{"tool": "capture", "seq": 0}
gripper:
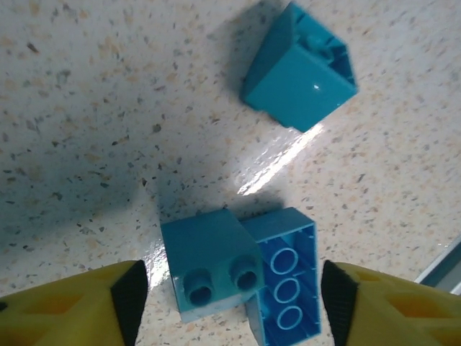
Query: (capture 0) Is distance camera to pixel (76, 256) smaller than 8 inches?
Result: Yes.
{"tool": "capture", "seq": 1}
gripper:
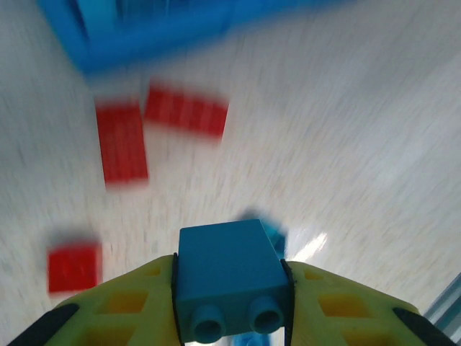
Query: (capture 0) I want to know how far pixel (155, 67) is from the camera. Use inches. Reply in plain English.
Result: Looking through the camera, pixel (155, 67) is about 4.2 inches away.
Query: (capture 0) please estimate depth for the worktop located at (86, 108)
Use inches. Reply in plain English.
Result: The camera is separated from the worktop located at (86, 108) by 4.1 inches.
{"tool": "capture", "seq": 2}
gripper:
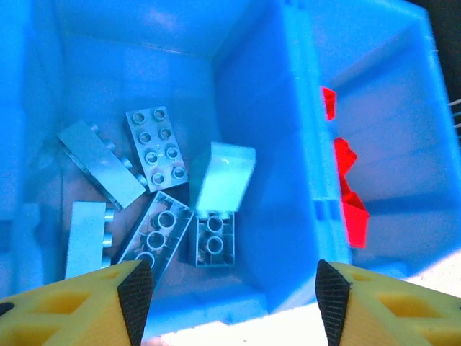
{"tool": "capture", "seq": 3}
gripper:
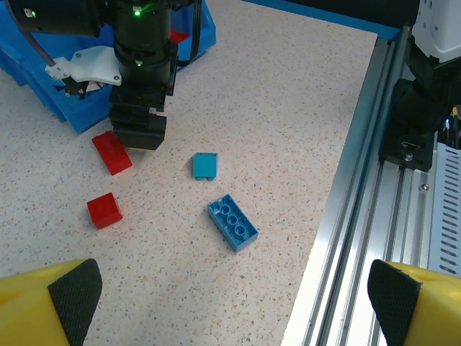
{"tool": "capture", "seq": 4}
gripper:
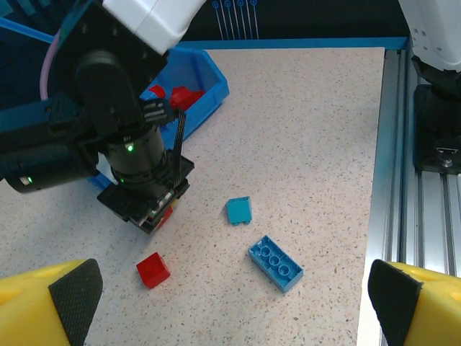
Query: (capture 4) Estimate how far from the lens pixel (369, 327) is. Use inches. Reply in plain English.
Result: From where the picture was taken, pixel (369, 327) is about 11.4 inches away.
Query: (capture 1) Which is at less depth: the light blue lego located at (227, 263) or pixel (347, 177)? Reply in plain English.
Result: Of the light blue lego located at (227, 263) and pixel (347, 177), the lower depth value goes to the light blue lego located at (227, 263).
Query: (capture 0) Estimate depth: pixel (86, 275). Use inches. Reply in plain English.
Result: Looking through the camera, pixel (86, 275) is about 3.0 inches away.
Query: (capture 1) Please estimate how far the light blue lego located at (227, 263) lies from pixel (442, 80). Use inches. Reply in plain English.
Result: The direct distance between the light blue lego located at (227, 263) and pixel (442, 80) works out to 13.3 inches.
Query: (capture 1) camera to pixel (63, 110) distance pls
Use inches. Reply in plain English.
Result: Relative to the camera, pixel (63, 110) sits at a depth of 8.5 inches.
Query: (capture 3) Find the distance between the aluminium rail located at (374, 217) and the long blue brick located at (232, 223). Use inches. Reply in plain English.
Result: The aluminium rail located at (374, 217) and the long blue brick located at (232, 223) are 7.4 inches apart.
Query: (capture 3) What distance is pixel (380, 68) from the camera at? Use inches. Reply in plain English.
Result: The depth of pixel (380, 68) is 21.9 inches.
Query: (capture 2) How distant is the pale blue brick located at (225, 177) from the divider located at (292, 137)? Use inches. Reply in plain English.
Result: Straight-line distance, the divider located at (292, 137) to the pale blue brick located at (225, 177): 2.1 inches.
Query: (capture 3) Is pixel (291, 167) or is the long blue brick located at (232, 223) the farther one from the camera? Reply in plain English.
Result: In terms of distance to the camera, between pixel (291, 167) and the long blue brick located at (232, 223) the larger belongs to pixel (291, 167).
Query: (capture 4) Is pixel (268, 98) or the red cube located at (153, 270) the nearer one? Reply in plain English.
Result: Comparing pixel (268, 98) and the red cube located at (153, 270), the smaller distance from the camera belongs to the red cube located at (153, 270).
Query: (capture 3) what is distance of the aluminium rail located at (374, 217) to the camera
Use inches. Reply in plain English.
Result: The depth at the aluminium rail located at (374, 217) is 14.3 inches.
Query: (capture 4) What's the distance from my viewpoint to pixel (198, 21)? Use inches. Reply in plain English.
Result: The depth of pixel (198, 21) is 32.1 inches.
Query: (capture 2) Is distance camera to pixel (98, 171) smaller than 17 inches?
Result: Yes.
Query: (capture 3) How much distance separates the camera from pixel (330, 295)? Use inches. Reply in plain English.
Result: Pixel (330, 295) has a depth from the camera of 12.3 inches.
